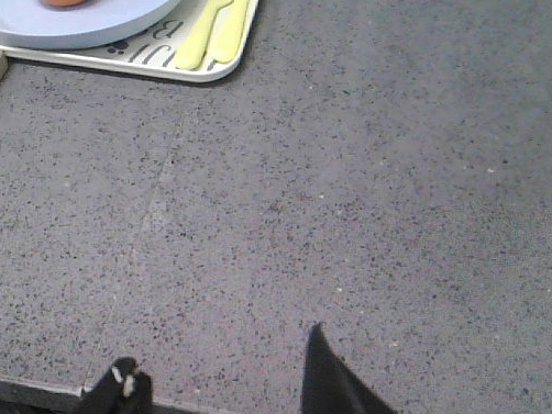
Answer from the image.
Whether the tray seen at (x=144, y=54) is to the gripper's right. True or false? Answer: False.
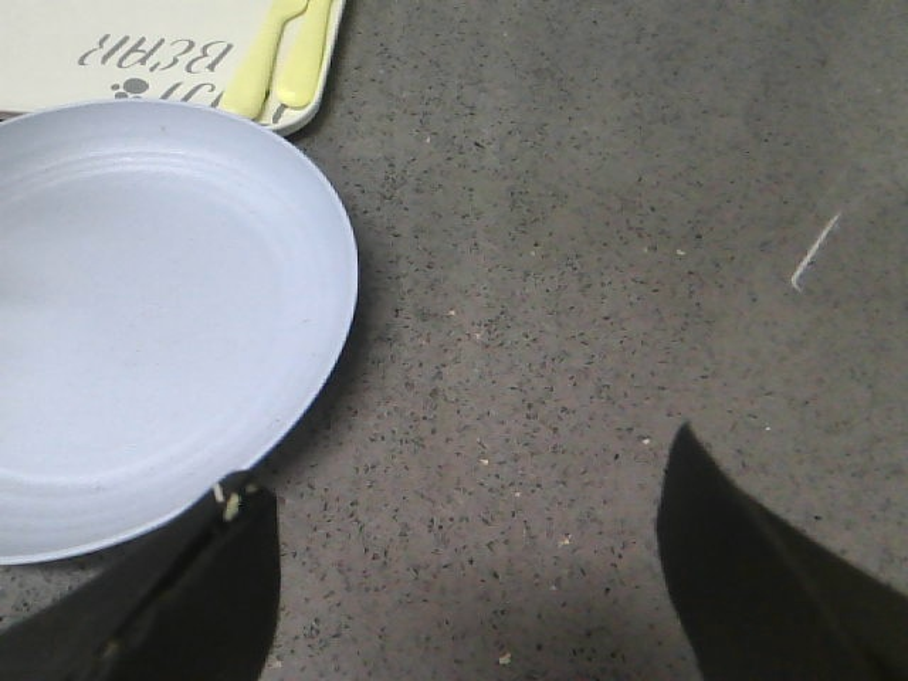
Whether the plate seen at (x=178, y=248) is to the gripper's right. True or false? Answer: False.
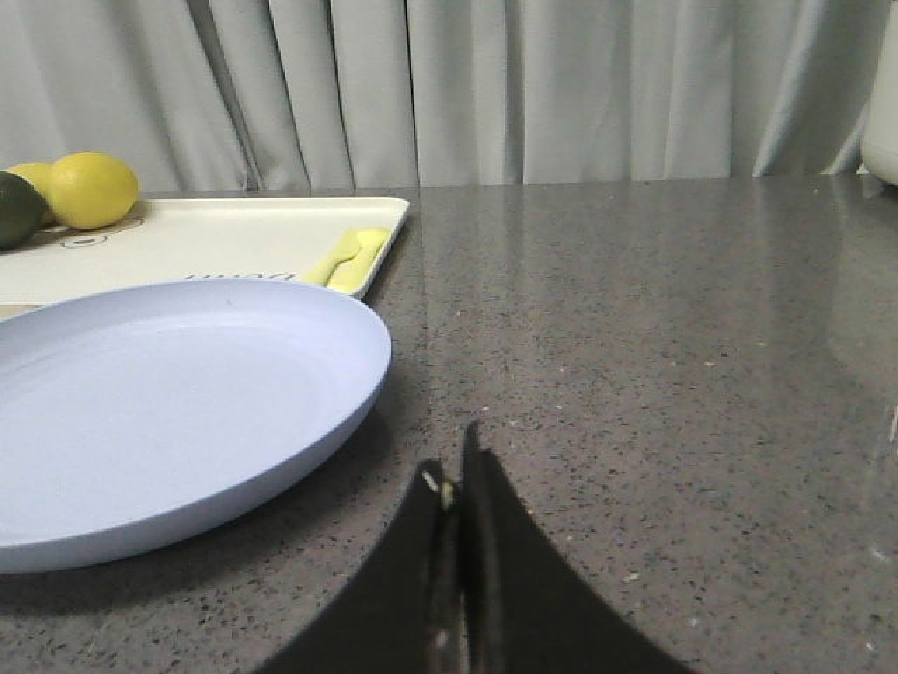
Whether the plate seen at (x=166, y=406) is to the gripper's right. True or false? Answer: False.
